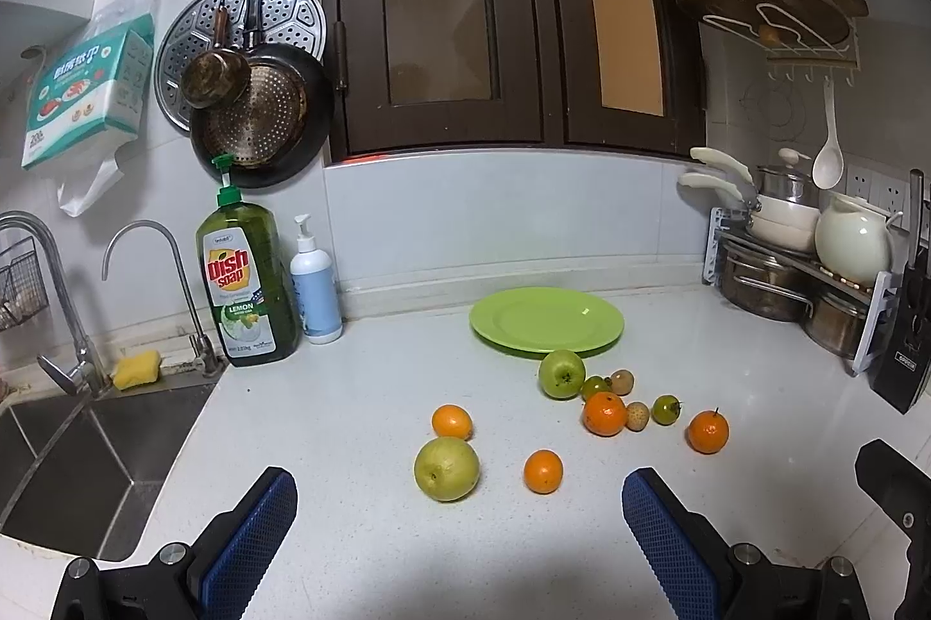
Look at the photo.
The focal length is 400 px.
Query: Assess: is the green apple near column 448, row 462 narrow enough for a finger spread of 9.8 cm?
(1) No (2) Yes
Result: 2
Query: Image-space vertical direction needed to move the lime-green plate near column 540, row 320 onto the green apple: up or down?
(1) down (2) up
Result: 1
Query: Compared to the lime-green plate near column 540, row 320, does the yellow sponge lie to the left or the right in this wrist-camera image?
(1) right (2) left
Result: 2
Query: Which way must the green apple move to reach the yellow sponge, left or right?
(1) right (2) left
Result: 2
